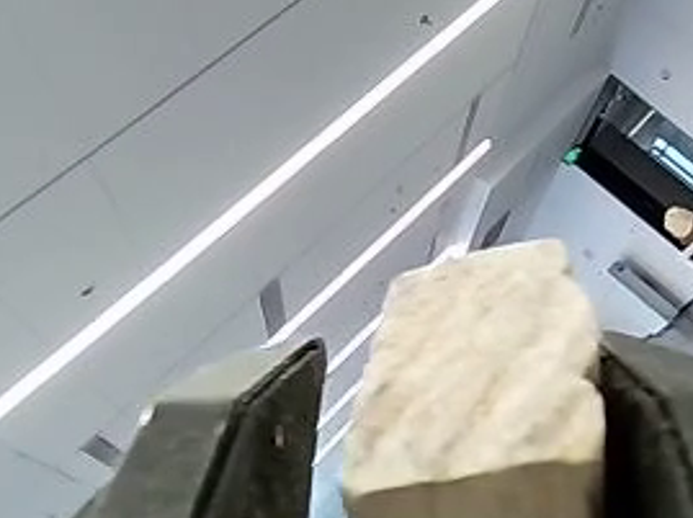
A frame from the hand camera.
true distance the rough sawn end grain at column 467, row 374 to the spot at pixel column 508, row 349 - 0.6 cm
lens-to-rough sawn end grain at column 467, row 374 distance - 8.6 cm
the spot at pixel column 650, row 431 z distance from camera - 7.0 cm
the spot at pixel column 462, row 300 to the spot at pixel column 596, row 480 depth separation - 2.5 cm
